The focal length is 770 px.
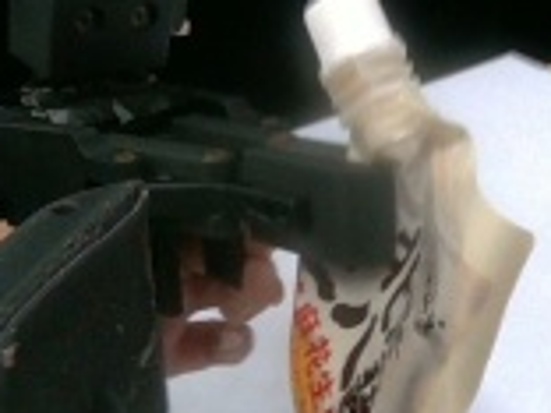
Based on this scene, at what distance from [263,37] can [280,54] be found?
4.1 centimetres

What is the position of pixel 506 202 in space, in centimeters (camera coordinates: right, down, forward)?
(15.8, -0.2, 50.7)

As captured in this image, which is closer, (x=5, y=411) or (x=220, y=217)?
(x=5, y=411)

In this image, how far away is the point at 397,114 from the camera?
0.156m

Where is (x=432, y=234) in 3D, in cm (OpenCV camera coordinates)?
(3.0, 0.5, 14.2)

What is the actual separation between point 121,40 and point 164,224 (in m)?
0.072

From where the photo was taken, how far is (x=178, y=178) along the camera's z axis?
18.9cm

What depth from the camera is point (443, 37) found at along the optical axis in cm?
134.8

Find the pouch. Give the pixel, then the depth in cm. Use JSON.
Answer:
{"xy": [397, 298], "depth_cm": 15.6}

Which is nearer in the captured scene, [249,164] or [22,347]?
[22,347]

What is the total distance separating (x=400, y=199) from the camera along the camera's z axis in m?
0.161

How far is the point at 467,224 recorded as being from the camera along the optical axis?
0.128 metres

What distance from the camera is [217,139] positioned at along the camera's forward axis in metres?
0.213

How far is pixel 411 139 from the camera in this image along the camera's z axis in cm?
15.4

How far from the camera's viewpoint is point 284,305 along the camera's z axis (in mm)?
452

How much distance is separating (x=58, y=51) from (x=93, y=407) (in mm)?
163

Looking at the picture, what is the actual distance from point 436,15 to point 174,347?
3.836ft

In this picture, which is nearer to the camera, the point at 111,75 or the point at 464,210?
the point at 464,210
